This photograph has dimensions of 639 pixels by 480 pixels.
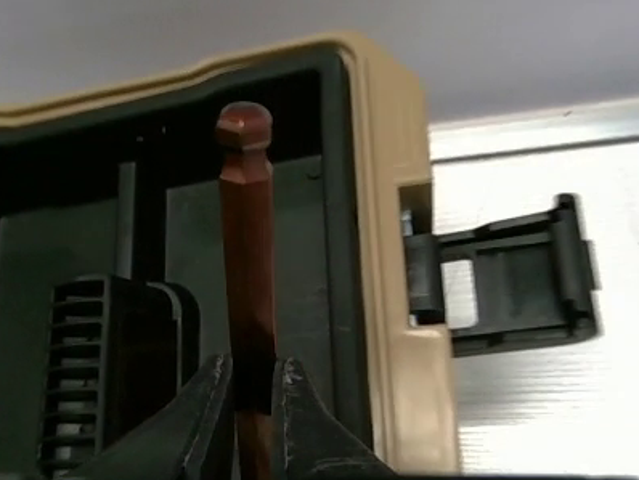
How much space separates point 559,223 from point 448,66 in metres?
0.19

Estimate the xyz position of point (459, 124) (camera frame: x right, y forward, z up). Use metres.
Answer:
(0.091, 0.428, 0.075)

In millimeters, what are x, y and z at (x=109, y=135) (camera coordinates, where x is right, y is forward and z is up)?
(-88, 265, 44)

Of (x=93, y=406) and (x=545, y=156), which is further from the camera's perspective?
(x=545, y=156)

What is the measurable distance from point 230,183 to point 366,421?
102mm

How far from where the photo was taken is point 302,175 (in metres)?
0.27

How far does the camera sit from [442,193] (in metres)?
0.41

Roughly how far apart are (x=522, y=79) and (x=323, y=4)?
0.14 m

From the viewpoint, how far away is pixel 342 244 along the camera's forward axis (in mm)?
214

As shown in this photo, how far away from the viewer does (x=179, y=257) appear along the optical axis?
0.27 m

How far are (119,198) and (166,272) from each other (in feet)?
0.12

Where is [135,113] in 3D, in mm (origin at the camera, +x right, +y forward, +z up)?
(-74, 254, 51)

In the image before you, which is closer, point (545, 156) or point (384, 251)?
point (384, 251)

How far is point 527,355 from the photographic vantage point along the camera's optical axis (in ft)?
1.17

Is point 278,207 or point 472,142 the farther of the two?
point 472,142

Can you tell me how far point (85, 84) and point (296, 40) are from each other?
7.88 inches

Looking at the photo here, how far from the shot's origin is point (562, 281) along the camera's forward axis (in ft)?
0.72

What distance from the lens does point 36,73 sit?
0.38 metres

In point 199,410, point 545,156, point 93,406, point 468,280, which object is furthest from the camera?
point 545,156

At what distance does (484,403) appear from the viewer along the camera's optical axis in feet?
1.15

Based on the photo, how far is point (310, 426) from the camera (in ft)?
0.32

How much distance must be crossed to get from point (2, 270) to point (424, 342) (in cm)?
21.5

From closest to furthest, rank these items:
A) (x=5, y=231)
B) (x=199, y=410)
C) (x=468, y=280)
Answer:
(x=199, y=410), (x=468, y=280), (x=5, y=231)
